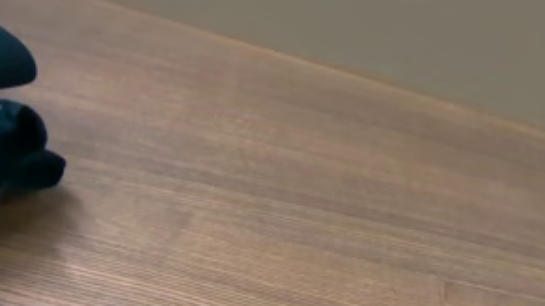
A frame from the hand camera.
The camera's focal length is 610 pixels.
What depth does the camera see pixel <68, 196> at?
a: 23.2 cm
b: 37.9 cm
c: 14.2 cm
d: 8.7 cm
b
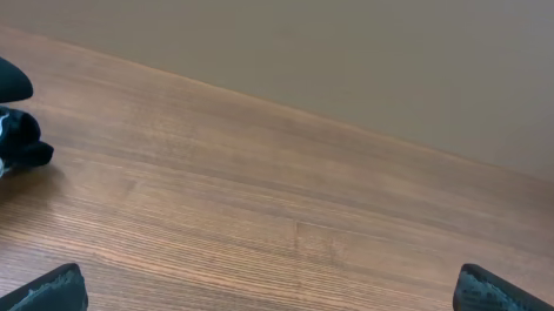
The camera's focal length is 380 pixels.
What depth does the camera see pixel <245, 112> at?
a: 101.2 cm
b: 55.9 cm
b
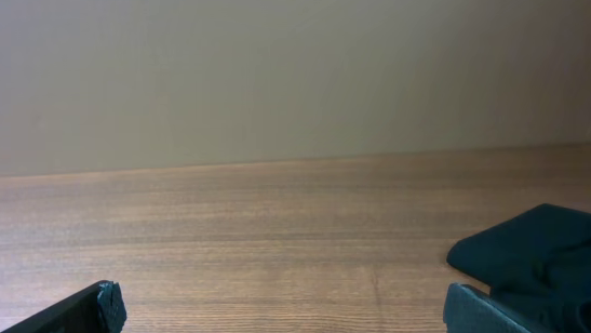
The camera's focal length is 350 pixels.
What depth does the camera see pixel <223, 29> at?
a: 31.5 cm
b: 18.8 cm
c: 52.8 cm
c
